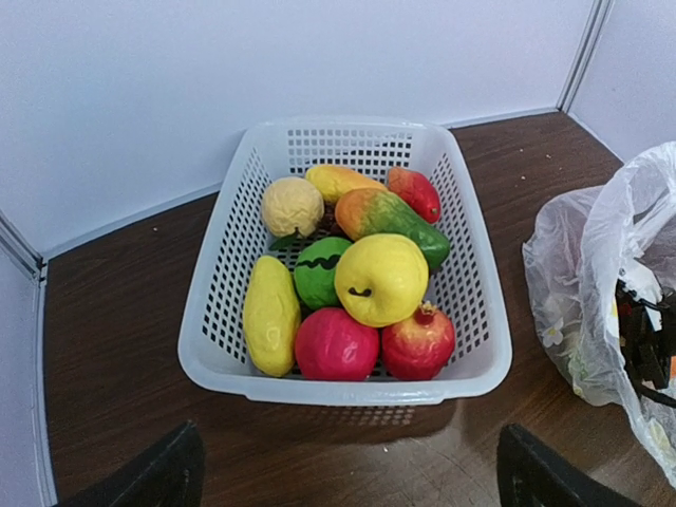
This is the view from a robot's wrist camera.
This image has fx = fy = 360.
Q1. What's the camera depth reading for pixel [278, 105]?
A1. 47.1 centimeters

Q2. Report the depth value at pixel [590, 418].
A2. 31.3 centimeters

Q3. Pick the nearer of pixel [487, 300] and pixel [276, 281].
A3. Pixel [487, 300]

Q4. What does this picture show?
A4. A white basket holding several fruits, which look artificial, sits on a dark brown wooden surface between pale panels, with a plastic bag at the right and dark gripper fingers at the bottom edge.

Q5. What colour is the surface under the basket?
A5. Dark brown

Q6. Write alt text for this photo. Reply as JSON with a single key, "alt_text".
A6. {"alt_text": "A white plastic basket of colourful fruit on a dark wooden surface, with a translucent plastic bag to the right."}

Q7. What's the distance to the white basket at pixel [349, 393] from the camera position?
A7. 23.7 centimeters

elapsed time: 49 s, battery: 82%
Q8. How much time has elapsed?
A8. The elapsed time is 49 seconds.

